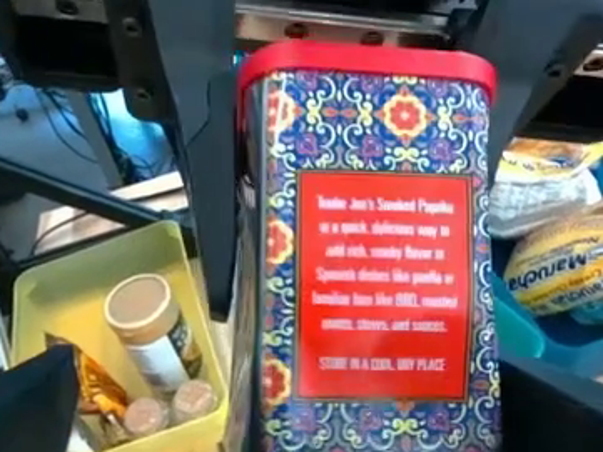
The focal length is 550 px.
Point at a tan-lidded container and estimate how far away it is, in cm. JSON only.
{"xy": [144, 317], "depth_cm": 43.7}
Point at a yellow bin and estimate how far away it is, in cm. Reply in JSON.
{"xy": [62, 289], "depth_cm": 61.2}
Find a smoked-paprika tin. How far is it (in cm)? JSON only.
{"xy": [363, 432], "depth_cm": 8.4}
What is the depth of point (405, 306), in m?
0.09
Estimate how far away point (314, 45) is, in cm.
9.0
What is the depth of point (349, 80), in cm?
9.0
